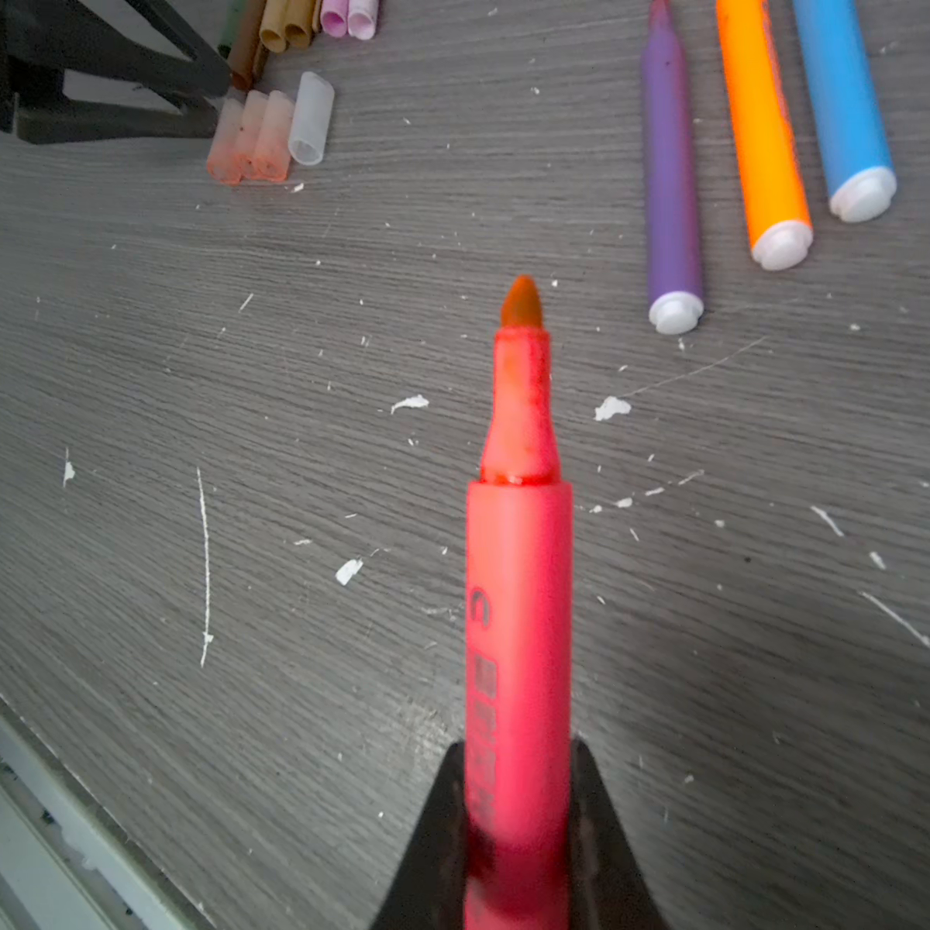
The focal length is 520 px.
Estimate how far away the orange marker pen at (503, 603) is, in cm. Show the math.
Physical size ≈ 1.4 cm
Opposite edges: (467, 603), (571, 603)
Size in pixels = 571 − 467 = 104 px
Distance from the camera = focal length × physical size ÷ size in pixels = 520 × 1.4 ÷ 104 = 7.0 cm
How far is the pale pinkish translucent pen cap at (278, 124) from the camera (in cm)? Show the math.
Physical size ≈ 4.2 cm
Opposite edges: (268, 180), (284, 94)
Size in pixels = √((284 − 268)² + (180 − 94)²) = 87 px
Distance from the camera = focal length × physical size ÷ size in pixels = 520 × 4.2 ÷ 87 = 25.1 cm
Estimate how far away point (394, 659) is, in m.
0.170
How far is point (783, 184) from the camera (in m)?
0.144
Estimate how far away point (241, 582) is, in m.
0.203
